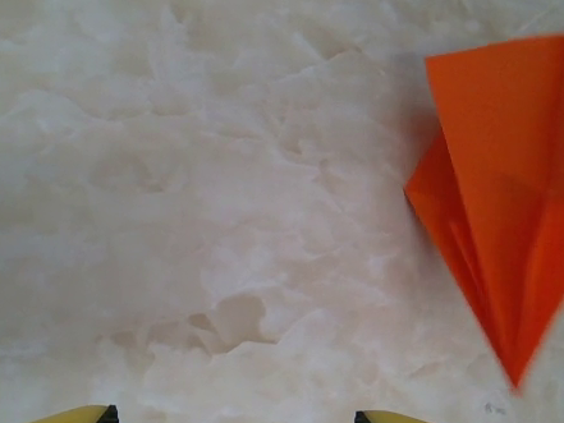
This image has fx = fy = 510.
Please tell me the depth of the spot at pixel column 105, row 419 as seen from the camera.
A. 8 cm
B. 5 cm
C. 14 cm
D. 3 cm
Answer:
A
Report the point-to-point distance between the spot at pixel column 210, row 55 and the spot at pixel column 108, row 331.
A. 17 cm
B. 27 cm
C. 44 cm
D. 10 cm
Answer:
A
Is the spot at pixel column 108, row 331 farther from the camera than the spot at pixel column 210, row 55, or is it the other way around?
A. the spot at pixel column 210, row 55
B. the spot at pixel column 108, row 331
Answer:
A
Is the spot at pixel column 200, row 381 further back in the scene than the spot at pixel column 147, row 27?
A. Yes
B. No
Answer:
B
How far does the camera sit from the spot at pixel column 113, row 156?
A. 25 cm
B. 12 cm
Answer:
A
What's the camera depth reading for the spot at pixel column 402, row 46?
A. 77 cm
B. 18 cm
C. 37 cm
D. 8 cm
Answer:
C
